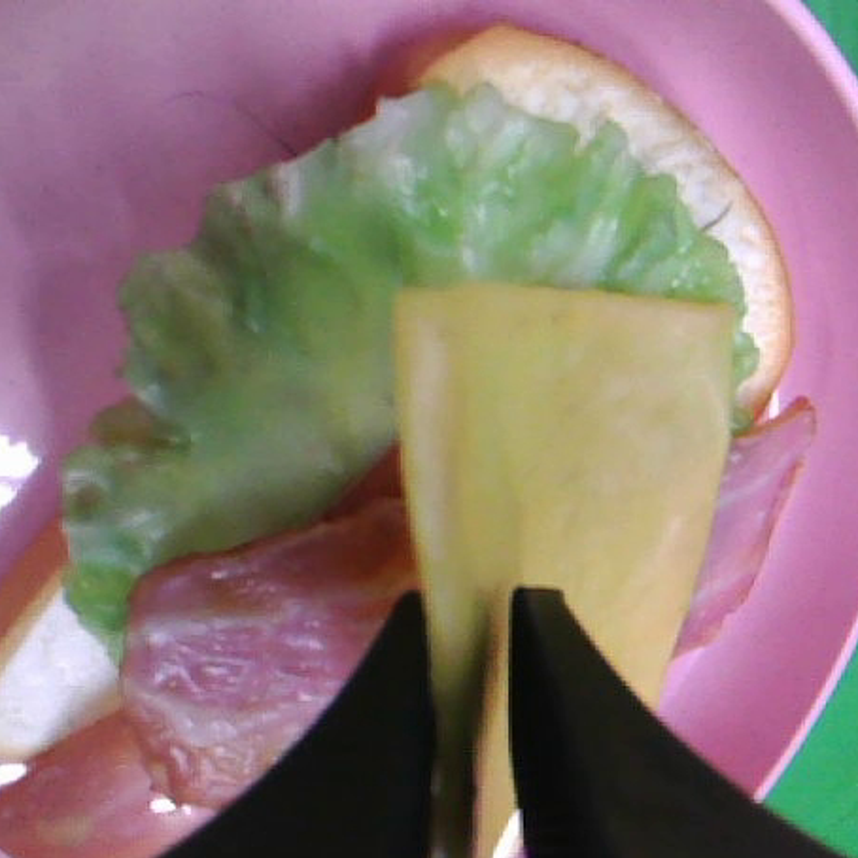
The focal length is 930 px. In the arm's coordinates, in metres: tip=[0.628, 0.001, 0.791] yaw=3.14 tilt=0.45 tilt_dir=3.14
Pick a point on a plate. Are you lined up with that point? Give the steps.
Plate: pixel (55, 137)
Going straight down, the gripper lands at: (474, 657)
Error right in the image ≈ -0.038 m
Error up in the image ≈ 0.062 m
Image right, in the arm's axes = (cos(yaw), sin(yaw)) = (cos(3.14), sin(3.14)) = (-1.000, 0.002)
Image up, in the arm's axes = (-sin(yaw), cos(yaw)) = (-0.002, -1.000)
Move = error right · image right + error up · image up = -0.038 · (-1.000, 0.002) + 0.062 · (-0.002, -1.000) = (0.038, -0.062) m
Goal = tip + move = (0.628, 0.001) + (0.038, -0.062) = (0.666, -0.061) m
Distance to move = √(0.038² + (-0.062)²) = 0.073 m
Lined up (within 0.02 m)? 0.073 ≥ 0.02, so no
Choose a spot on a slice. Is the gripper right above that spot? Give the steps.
Slice: pixel (564, 414)
Going straight down, the gripper lands at: (474, 657)
Error right in the image ≈ 0.021 m
Error up in the image ≈ 0.025 m
Image right, in the arm's axes = (cos(yaw), sin(yaw)) = (cos(3.14), sin(3.14)) = (-1.000, 0.002)
Image up, in the arm's axes = (-sin(yaw), cos(yaw)) = (-0.002, -1.000)
Move = error right · image right + error up · image up = 0.021 · (-1.000, 0.002) + 0.025 · (-0.002, -1.000) = (-0.021, -0.025) m
Goal = tip + move = (0.628, 0.001) + (-0.021, -0.025) = (0.607, -0.024) m
Distance to move = √((-0.021)² + (-0.025)²) = 0.033 m
Lined up (within 0.02 m)? 0.033 ≥ 0.02, so no
